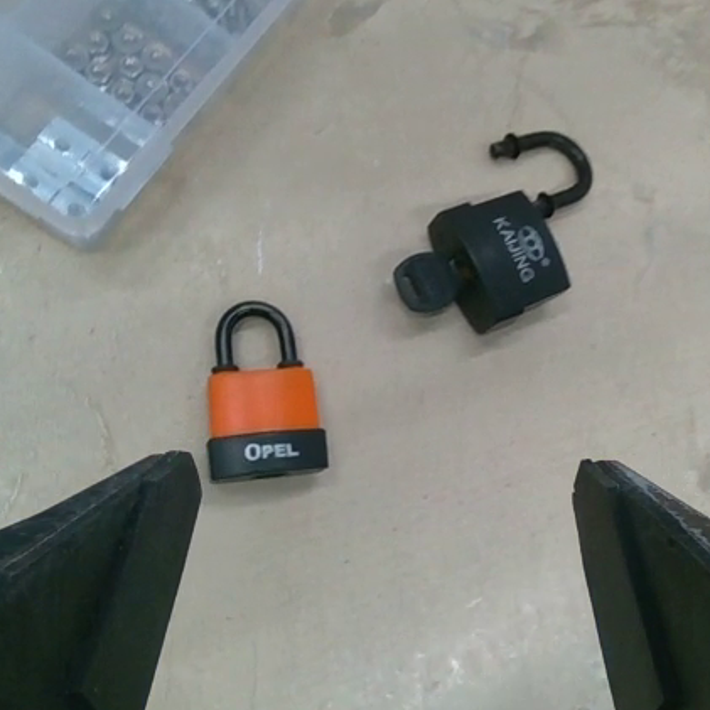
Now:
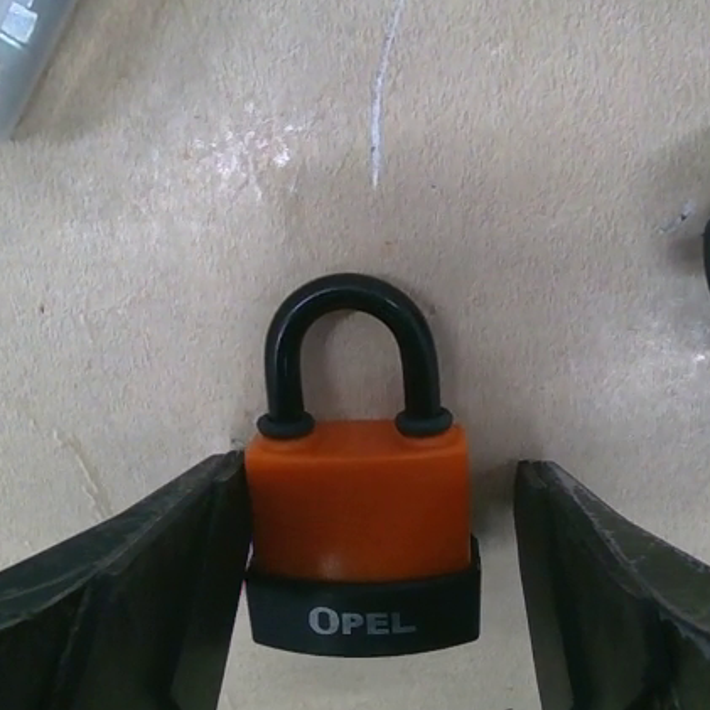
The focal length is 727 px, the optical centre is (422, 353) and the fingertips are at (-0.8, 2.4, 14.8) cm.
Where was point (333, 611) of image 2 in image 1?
[258, 445]
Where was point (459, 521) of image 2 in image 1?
[314, 404]
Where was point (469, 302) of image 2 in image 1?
[305, 320]
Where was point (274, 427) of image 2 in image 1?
[221, 366]
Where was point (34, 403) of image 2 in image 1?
[77, 382]
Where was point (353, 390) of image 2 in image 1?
[252, 363]
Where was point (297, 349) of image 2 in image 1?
[231, 334]
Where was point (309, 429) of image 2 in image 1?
[236, 369]
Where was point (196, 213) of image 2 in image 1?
[178, 284]
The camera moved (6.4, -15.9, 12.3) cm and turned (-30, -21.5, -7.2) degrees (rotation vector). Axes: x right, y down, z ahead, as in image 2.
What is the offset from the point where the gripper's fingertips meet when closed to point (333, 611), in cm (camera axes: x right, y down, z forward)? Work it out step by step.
In image 1: (258, 445)
Lens distortion: small
With the camera's turn undone = (258, 445) rotated by (30, 21.5, 7.2) degrees = (553, 40)
Disparity in y = 40 - 611 = -571 px
Pixels from centre = 40 - 353 = -313 px
Depth = (focal length · move down - pixels from centre · move ahead) / disparity = (727 · (-15.9) - (-313) · 12.3) / (-571) = (-11559.3 - (-3849.9)) / (-571) = -7709.4 / (-571) = 13.5 cm
Right of the camera = (x - centre x) · depth / focal length = (333 - 422) · 13.5 / 727 = -1.7 cm
Down from the camera = (y - centre y) · depth / focal length = (611 - 353) · 13.5 / 727 = 4.8 cm
Offset = (right, down, depth) - fingertips = (-1.7, 4.8, 13.5) - (-0.8, 2.4, 14.8) = (-0.9, 2.4, -1.3) cm
Would closing now pinch that exact spot? maybe
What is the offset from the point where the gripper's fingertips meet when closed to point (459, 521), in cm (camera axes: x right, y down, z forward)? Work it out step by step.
In image 1: (314, 404)
Lens distortion: small
With the camera's turn undone = (314, 404) rotated by (30, 21.5, 7.2) degrees = (621, -5)
Disparity in y = -5 - 521 = -526 px
Pixels from centre = -5 - 353 = -358 px
Depth = (focal length · move down - pixels from centre · move ahead) / disparity = (727 · (-15.9) - (-358) · 12.3) / (-526) = (-11559.3 - (-4403.4)) / (-526) = -7155.9 / (-526) = 13.6 cm
Right of the camera = (x - centre x) · depth / focal length = (459 - 422) · 13.6 / 727 = 0.7 cm
Down from the camera = (y - centre y) · depth / focal length = (521 - 353) · 13.6 / 727 = 3.1 cm
Offset = (right, down, depth) - fingertips = (0.7, 3.1, 13.6) - (-0.8, 2.4, 14.8) = (1.5, 0.7, -1.2) cm
Would closing now pinch that exact spot? yes
